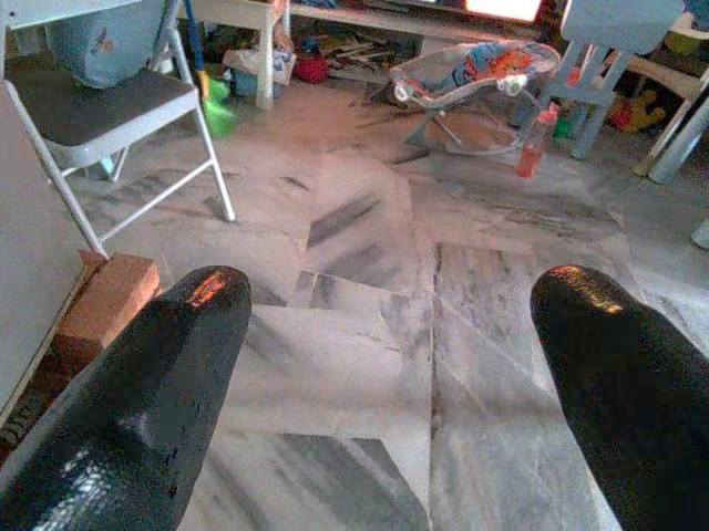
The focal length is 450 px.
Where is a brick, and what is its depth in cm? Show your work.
Location: (126, 282)
Opposite edges: (58, 355), (148, 259)
Size in the image = √((148 − 58)² + (355 − 259)²) = 132 px
True size ≈ 22.4 cm
Depth = focal length × true size / size in the image = 450 × 22.4 / 132 = 76.4 cm
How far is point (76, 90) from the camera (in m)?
0.907
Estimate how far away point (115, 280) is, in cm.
82.2
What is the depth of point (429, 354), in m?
1.038
